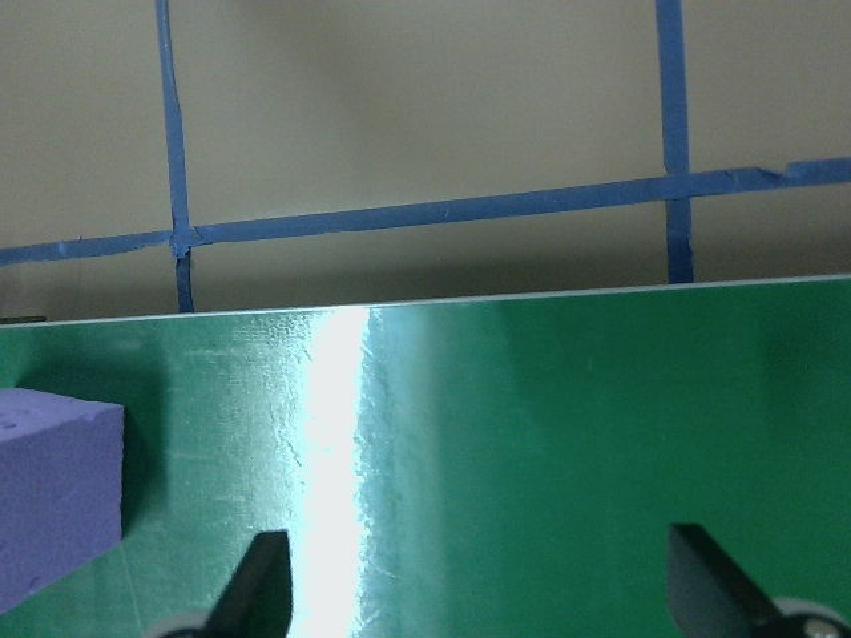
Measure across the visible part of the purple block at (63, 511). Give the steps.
Actual size ≈ 7.2 cm
Edges: (63, 396), (63, 577)
Size in pixels = 577 − 396 = 181 px
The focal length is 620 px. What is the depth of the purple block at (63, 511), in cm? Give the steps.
Distance = focal length × actual size / size in pixels = 620 × 7.2 / 181 = 24.7 cm
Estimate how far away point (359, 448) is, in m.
0.234
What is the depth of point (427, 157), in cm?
28.9
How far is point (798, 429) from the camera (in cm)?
19.4
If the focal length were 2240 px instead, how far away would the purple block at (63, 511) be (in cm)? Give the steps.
Distance = focal length × actual size / size in pixels = 2240 × 7.2 / 181 = 89.1 cm
